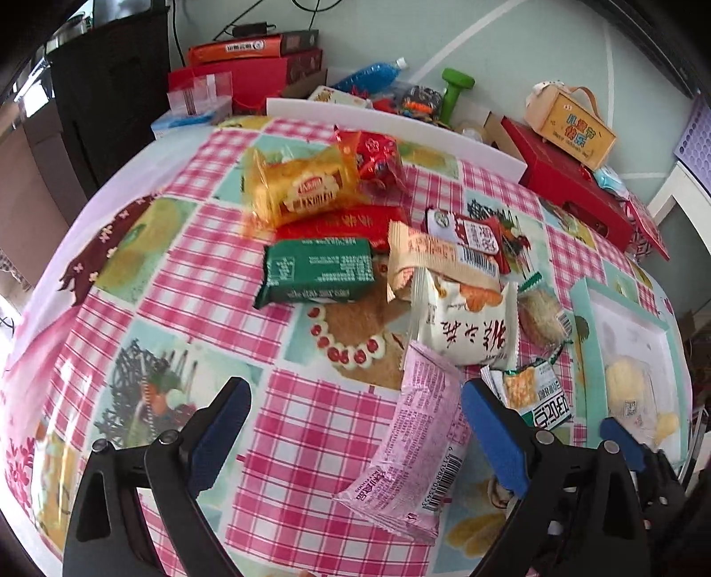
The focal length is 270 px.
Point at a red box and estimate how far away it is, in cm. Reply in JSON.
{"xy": [554, 175], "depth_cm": 34.8}
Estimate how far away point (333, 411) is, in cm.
15.4
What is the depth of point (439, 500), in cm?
11.0
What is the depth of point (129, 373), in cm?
14.1
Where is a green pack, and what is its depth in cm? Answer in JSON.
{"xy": [307, 269], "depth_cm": 17.0}
